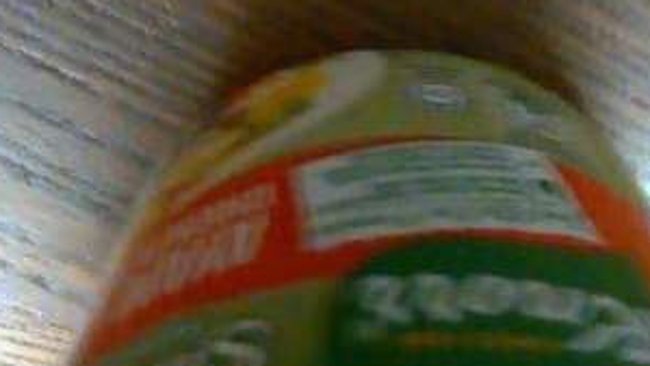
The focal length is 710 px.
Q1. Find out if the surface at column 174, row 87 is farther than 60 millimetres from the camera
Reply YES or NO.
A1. YES

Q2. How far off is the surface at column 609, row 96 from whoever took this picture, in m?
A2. 0.081

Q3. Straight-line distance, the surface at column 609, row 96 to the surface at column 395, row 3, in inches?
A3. 1.1

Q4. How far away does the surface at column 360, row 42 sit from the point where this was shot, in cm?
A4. 7.9

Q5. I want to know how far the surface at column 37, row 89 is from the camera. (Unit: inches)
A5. 3.3

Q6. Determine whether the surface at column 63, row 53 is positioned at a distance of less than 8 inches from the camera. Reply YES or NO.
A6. YES

